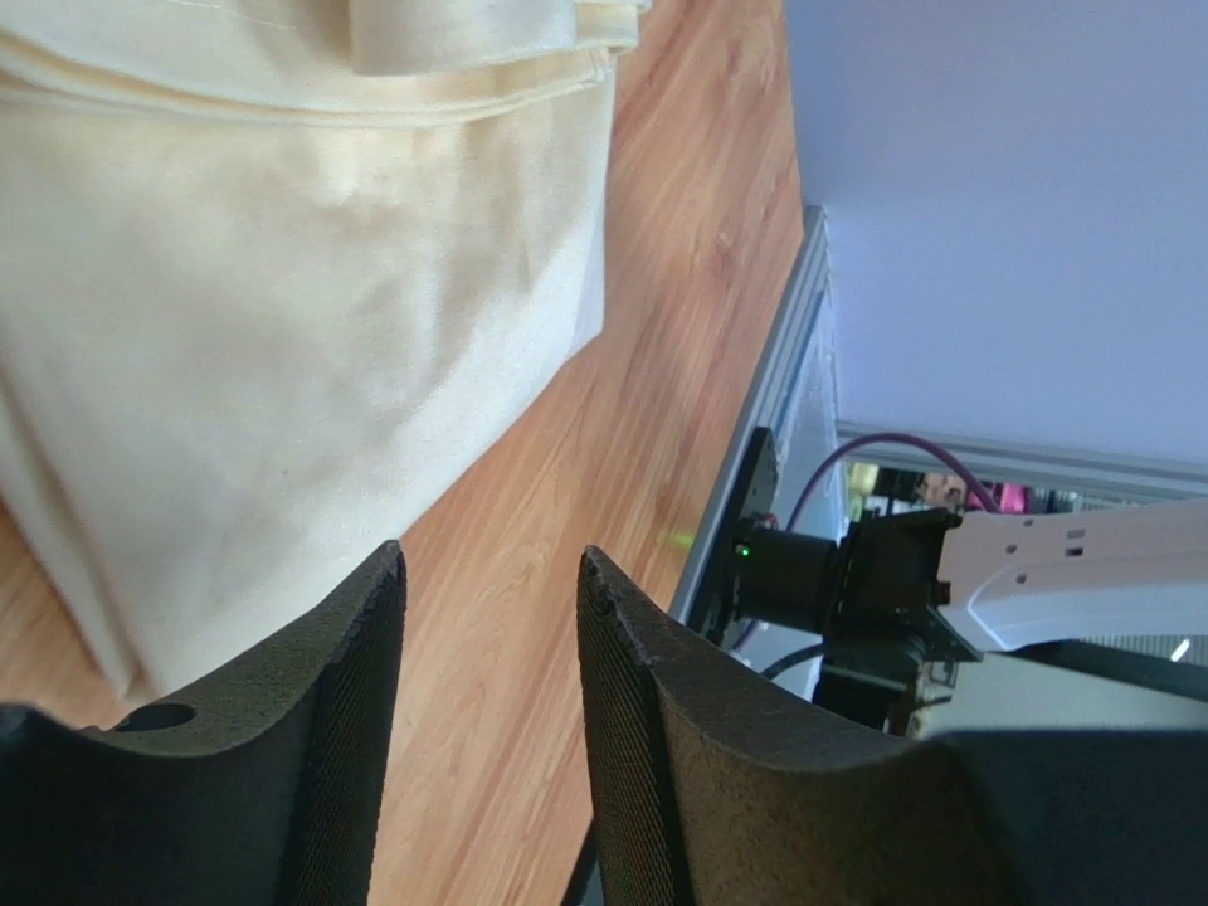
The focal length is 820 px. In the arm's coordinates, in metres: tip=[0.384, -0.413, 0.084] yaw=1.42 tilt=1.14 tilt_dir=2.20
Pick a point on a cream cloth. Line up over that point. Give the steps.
Cream cloth: at (244, 321)
Going straight down, the gripper lands at: (258, 517)
Gap right in the image ≈ -0.004 m
Gap up in the image ≈ 0.044 m
Image right, in the arm's axes = (cos(yaw), sin(yaw)) = (cos(1.42), sin(1.42)) = (0.150, 0.989)
Image up, in the arm's axes = (-sin(yaw), cos(yaw)) = (-0.989, 0.150)
Move = gap right × image right + gap up × image up = -0.004 × (0.150, 0.989) + 0.044 × (-0.989, 0.150) = (-0.044, 0.003) m
Goal = tip + move = (0.384, -0.413) + (-0.044, 0.003) = (0.340, -0.410) m
Length of the move = √((-0.044)² + 0.003²) = 0.044 m
Lined up already (within 0.02 m)? 0.044 ≥ 0.02, so no
